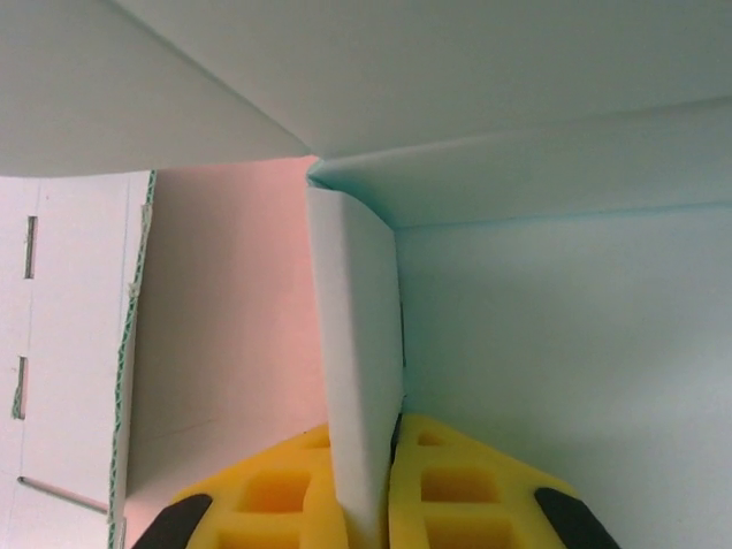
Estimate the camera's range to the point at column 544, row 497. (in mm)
61 millimeters
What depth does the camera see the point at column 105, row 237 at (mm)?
132 millimeters
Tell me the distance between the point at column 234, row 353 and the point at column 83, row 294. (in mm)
57 millimeters
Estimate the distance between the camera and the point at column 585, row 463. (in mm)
87 millimeters
